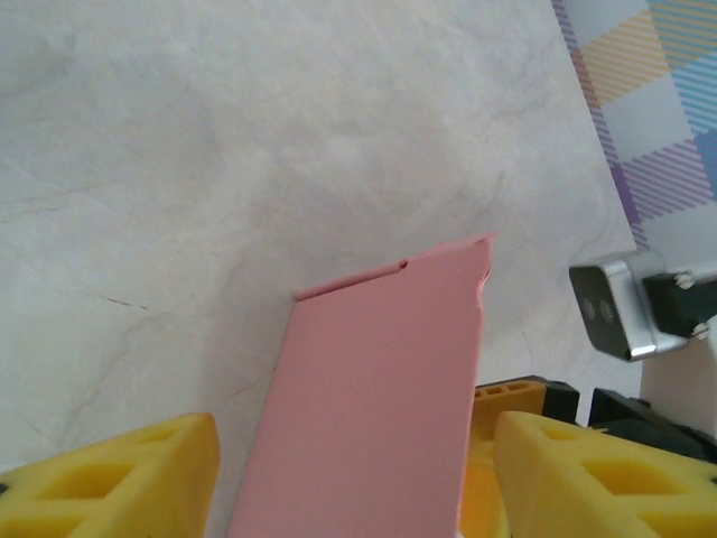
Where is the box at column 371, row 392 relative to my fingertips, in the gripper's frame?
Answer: right 0.7 cm, down 4.5 cm and forward 6.4 cm
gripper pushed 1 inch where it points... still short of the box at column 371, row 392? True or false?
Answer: true
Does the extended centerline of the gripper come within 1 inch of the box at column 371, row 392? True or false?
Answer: false
